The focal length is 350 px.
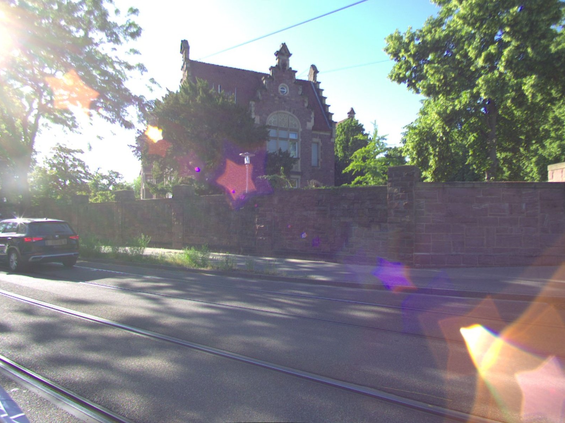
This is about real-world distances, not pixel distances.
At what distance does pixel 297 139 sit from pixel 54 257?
27.5m

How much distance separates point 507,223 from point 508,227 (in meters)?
0.11

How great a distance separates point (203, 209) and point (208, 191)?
27.9 feet

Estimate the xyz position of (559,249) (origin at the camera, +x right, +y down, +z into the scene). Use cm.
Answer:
(736, 98, 971)

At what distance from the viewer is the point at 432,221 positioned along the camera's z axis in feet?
31.7

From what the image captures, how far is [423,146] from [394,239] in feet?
28.7

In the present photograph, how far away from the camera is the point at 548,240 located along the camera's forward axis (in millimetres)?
9692

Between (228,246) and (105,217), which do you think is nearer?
(228,246)

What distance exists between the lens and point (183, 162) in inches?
792

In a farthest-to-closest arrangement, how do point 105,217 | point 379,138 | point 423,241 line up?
point 379,138 > point 105,217 > point 423,241

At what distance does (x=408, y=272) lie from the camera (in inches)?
358

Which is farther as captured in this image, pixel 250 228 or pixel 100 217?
pixel 100 217

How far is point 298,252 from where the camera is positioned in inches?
464

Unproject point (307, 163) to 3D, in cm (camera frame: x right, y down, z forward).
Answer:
(241, -466, 3513)

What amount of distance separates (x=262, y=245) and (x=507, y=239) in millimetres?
7363

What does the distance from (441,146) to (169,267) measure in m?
15.0

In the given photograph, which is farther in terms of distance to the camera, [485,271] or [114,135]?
[114,135]

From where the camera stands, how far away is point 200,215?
14.6m

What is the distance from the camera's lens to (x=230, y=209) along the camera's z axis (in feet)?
44.8

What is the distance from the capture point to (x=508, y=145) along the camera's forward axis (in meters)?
19.1

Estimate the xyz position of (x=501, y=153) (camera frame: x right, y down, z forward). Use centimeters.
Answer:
(1167, -300, 1932)

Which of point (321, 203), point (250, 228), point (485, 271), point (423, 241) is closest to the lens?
point (485, 271)

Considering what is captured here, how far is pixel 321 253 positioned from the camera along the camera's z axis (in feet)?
37.1
